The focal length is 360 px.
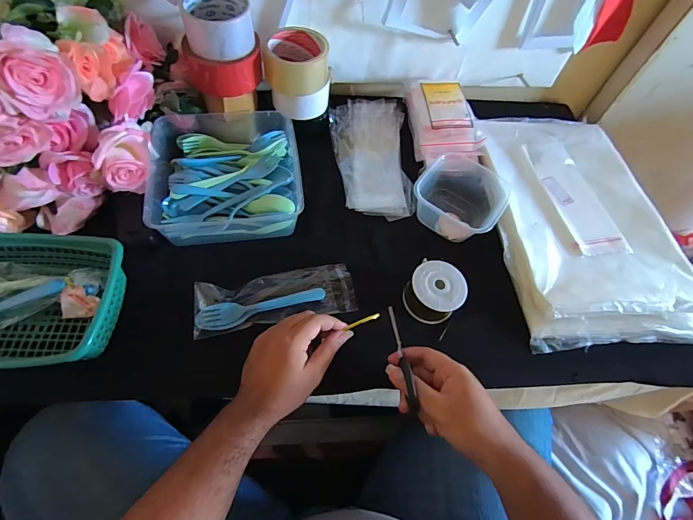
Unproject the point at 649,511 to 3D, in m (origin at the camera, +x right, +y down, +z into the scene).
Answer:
(0.679, 0.563, 0.861)

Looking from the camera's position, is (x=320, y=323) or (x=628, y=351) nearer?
(x=320, y=323)

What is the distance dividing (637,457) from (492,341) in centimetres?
68.8

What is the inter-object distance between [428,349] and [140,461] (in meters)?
0.38

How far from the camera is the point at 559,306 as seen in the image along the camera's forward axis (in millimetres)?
460

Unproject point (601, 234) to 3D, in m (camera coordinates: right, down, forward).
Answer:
(0.363, -0.037, 0.531)

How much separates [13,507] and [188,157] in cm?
46.9

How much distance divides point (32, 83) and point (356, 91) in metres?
0.51

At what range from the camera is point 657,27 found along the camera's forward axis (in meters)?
0.62

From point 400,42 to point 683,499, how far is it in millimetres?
1178

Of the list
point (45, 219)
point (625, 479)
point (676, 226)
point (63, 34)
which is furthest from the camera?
point (676, 226)

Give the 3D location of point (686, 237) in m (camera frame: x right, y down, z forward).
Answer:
(1.053, -0.074, 1.168)

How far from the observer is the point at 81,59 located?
0.39 meters

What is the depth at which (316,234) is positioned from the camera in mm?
520

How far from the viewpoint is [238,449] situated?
0.34 meters

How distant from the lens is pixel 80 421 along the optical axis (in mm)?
433

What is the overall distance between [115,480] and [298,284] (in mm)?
321

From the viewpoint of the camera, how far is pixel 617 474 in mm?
848

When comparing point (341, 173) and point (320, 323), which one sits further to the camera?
point (341, 173)

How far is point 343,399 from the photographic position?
0.49m

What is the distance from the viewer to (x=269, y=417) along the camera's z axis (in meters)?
0.36

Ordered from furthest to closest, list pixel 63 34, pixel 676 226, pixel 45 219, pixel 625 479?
pixel 676 226
pixel 625 479
pixel 45 219
pixel 63 34
